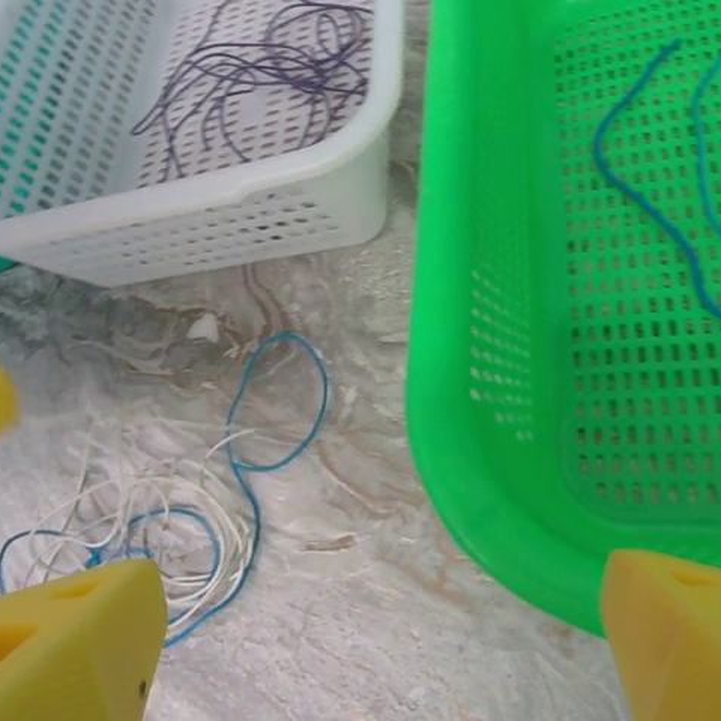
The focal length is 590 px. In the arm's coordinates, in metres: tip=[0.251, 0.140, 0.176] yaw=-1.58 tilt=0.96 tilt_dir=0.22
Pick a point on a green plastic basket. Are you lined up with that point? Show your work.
Green plastic basket: at (592, 416)
Where the gripper would land if it went straight down: (511, 628)
Error right in the picture: about 0.044 m
Error up in the picture: about 0.079 m
Picture right, in the arm's axes = (cos(yaw), sin(yaw)) = (cos(-1.58), sin(-1.58)) = (-0.009, -1.000)
Picture up, in the arm's axes = (-sin(yaw), cos(yaw)) = (1.000, -0.009)
Move = error right * picture right + error up * picture up = 0.044 * (-0.009, -1.000) + 0.079 * (1.000, -0.009) = (0.079, -0.045) m
Goal = tip + move = (0.251, 0.140) + (0.079, -0.045) = (0.330, 0.095) m
Length of the move = sqrt(0.079^2 + (-0.045)^2) = 0.091 m
Lined up (within 0.02 m)? 0.091 >= 0.02, so no
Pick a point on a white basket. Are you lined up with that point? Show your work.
White basket: at (24, 181)
Where the gripper would land if it went straight down: (511, 628)
Error right in the picture: about -0.245 m
Error up in the picture: about 0.246 m
Picture right, in the arm's axes = (cos(yaw), sin(yaw)) = (cos(-1.58), sin(-1.58)) = (-0.009, -1.000)
Picture up, in the arm's axes = (-sin(yaw), cos(yaw)) = (1.000, -0.009)
Move = error right * picture right + error up * picture up = -0.245 * (-0.009, -1.000) + 0.246 * (1.000, -0.009) = (0.248, 0.243) m
Goal = tip + move = (0.251, 0.140) + (0.248, 0.243) = (0.499, 0.383) m
Length of the move = sqrt(0.248^2 + 0.243^2) = 0.347 m
Lined up (within 0.02 m)? 0.347 >= 0.02, so no
